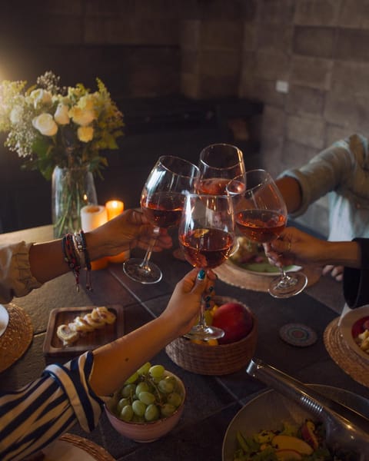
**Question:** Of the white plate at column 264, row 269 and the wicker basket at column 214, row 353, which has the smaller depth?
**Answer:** The wicker basket is the nearer one.

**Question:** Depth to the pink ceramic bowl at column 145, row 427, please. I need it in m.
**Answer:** 1.3m or so.

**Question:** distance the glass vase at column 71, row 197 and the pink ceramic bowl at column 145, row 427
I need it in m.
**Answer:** Approximately 0.9m.

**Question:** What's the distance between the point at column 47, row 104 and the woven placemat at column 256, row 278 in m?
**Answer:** That's roughly 0.8m.

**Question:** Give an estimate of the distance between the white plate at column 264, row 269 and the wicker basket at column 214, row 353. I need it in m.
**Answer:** My estimate is 0.5m.

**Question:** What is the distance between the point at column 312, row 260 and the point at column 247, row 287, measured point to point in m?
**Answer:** It's about 0.2m.

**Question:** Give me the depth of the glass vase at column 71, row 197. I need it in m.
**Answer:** 2.0m or so.

